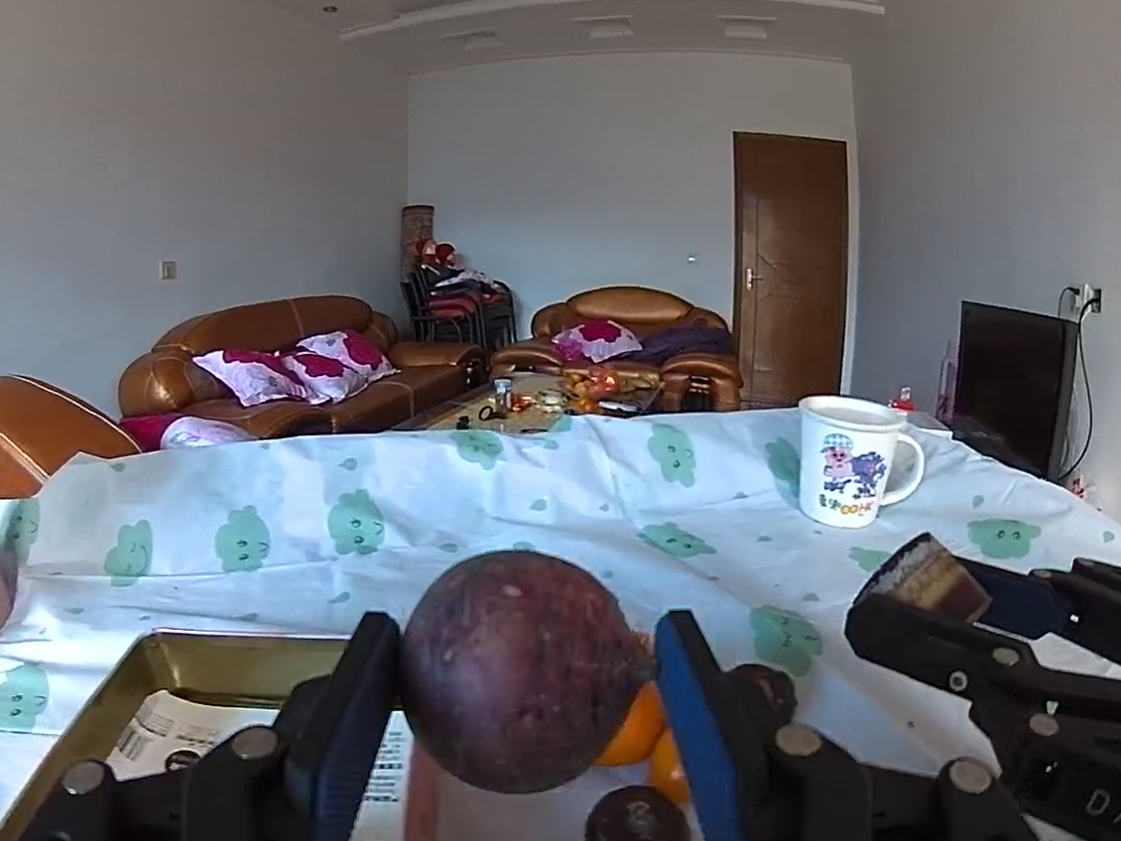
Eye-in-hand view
Edge to edge, how wide is the round purple passion fruit at (521,666) in mm? Reply in plain English. Answer: To grasp the round purple passion fruit at (521,666), the gripper must open about 45 millimeters.
I want to know how far the open pink tin at (218,657) is from the dark passion fruit at (637,835). Answer in mm. Reply in plain English. Answer: The distance of the open pink tin from the dark passion fruit at (637,835) is about 209 millimeters.
I want to know how far the white cartoon mug is from the camera. Answer in mm. Reply in plain English. Answer: The white cartoon mug is at a depth of 457 millimeters.
